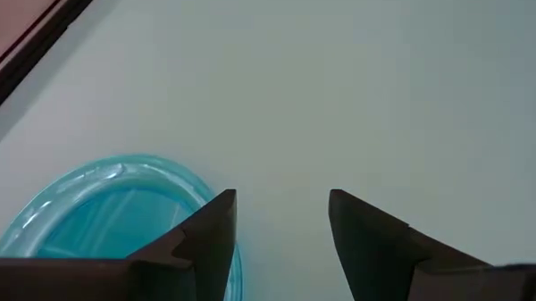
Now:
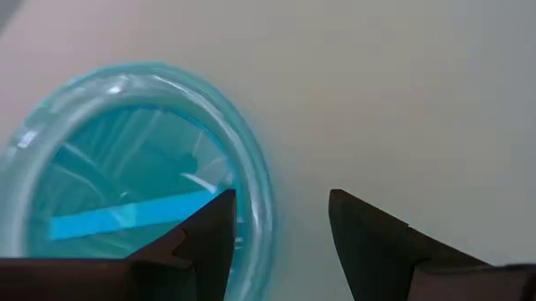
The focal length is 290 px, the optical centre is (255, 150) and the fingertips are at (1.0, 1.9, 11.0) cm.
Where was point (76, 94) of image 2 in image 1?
[76, 180]
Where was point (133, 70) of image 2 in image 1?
[126, 158]
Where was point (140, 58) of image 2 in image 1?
[131, 149]
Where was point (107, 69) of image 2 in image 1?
[104, 158]
